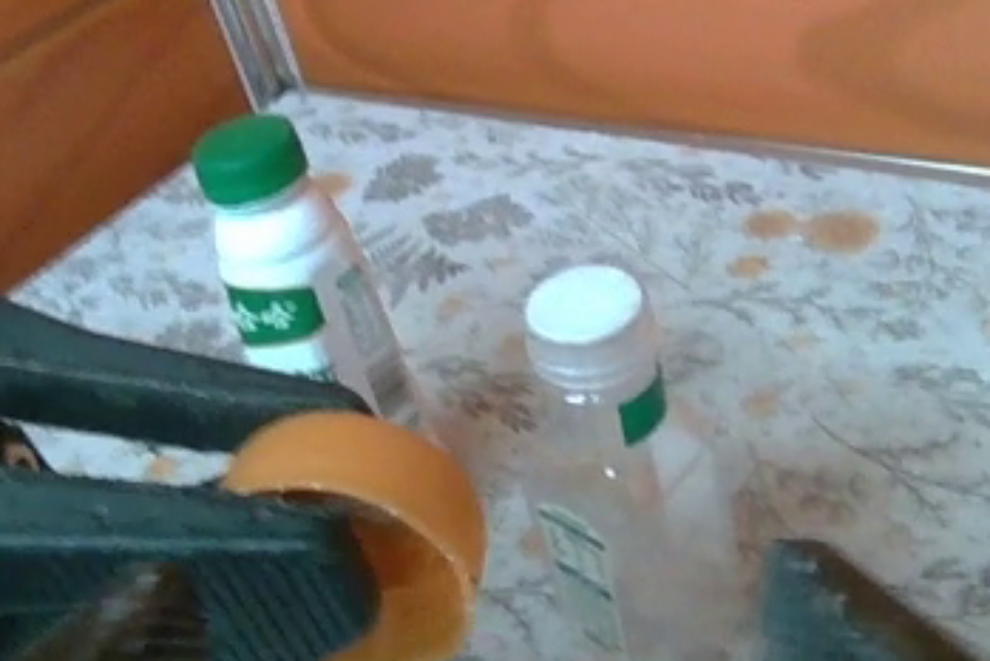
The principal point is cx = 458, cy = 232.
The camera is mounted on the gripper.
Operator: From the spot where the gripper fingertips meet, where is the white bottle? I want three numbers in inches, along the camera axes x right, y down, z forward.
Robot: (-2.7, -0.5, 12.5)
